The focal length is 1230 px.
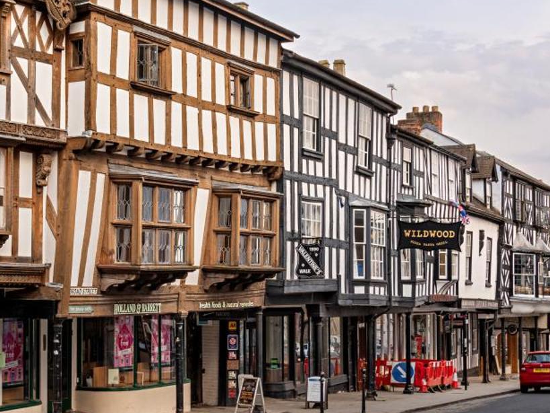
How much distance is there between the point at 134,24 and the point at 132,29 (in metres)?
0.13

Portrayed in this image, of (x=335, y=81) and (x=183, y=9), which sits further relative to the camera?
(x=335, y=81)

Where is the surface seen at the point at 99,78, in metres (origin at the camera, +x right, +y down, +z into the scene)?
(-3.97, -2.90, 27.50)

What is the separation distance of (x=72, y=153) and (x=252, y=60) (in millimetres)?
9018

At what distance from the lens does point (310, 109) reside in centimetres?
3889

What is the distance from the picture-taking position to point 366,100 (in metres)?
43.8

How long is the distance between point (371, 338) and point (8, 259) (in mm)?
22363

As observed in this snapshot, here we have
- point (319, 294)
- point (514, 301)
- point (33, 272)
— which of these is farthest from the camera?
point (514, 301)

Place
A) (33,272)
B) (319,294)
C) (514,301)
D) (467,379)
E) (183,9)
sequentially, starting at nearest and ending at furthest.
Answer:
(33,272), (183,9), (319,294), (467,379), (514,301)

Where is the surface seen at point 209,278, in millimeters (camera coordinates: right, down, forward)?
(-1715, 1854, 31896)

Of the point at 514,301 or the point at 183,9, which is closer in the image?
the point at 183,9

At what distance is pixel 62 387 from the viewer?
94.5 ft

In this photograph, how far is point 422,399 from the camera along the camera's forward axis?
40.7 metres

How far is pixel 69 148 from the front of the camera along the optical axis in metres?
26.8

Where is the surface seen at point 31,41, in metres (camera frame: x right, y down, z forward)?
(-5.25, -3.57, 26.13)

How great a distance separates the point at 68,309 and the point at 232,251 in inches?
266

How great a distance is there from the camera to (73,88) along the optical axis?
27.2 metres

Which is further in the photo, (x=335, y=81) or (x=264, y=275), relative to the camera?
(x=335, y=81)

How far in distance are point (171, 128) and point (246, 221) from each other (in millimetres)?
4198

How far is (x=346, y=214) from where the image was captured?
41.5 m

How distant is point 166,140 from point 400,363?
17.9m

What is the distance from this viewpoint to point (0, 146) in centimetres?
2508

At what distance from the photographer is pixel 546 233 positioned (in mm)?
75046
